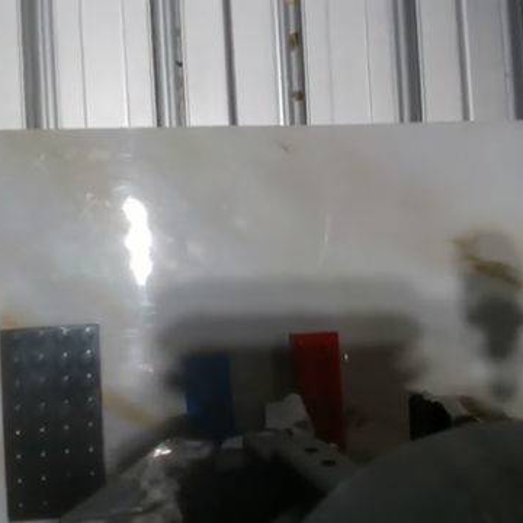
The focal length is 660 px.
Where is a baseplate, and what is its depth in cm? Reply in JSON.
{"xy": [50, 356], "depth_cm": 22.4}
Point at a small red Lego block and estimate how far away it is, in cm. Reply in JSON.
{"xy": [314, 347], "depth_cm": 23.4}
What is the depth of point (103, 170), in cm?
23.3
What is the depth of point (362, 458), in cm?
24.1
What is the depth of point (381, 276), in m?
0.245
